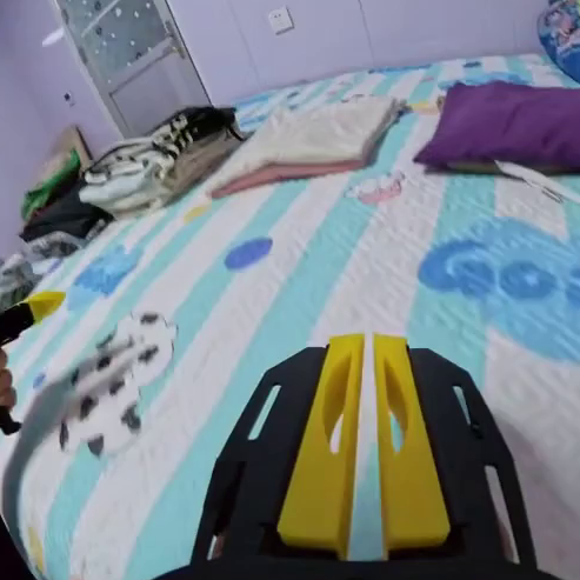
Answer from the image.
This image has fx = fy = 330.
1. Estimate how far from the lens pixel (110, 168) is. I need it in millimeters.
900
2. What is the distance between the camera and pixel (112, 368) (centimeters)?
42.5
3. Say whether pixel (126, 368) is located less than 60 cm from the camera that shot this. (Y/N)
Y
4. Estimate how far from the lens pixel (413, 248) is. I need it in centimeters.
35.7
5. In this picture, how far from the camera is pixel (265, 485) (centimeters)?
6.5
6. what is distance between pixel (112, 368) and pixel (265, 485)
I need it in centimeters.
43.7
